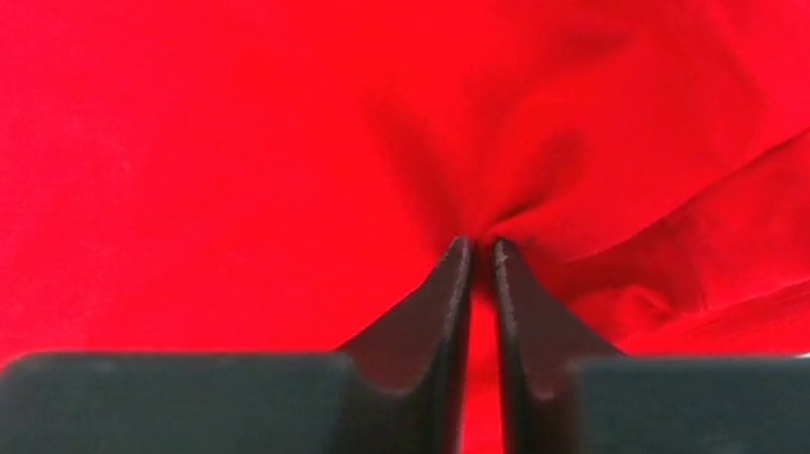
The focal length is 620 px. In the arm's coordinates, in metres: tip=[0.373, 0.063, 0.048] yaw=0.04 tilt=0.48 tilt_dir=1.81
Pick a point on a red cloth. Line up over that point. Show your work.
Red cloth: pixel (307, 32)
Going straight down, the gripper lands at: (489, 217)
Offset right in the image ≈ -0.047 m
Offset up in the image ≈ 0.048 m
Image right, in the arm's axes = (cos(yaw), sin(yaw)) = (cos(0.04), sin(0.04)) = (0.999, 0.040)
Image up, in the arm's axes = (-sin(yaw), cos(yaw)) = (-0.040, 0.999)
Move = offset right · image right + offset up · image up = -0.047 · (0.999, 0.040) + 0.048 · (-0.040, 0.999) = (-0.049, 0.046) m
Goal = tip + move = (0.373, 0.063) + (-0.049, 0.046) = (0.324, 0.109) m
Length of the move = √((-0.049)² + 0.046²) = 0.067 m
Lined up before the move (within 0.02 m)? 0.067 ≥ 0.02, so no
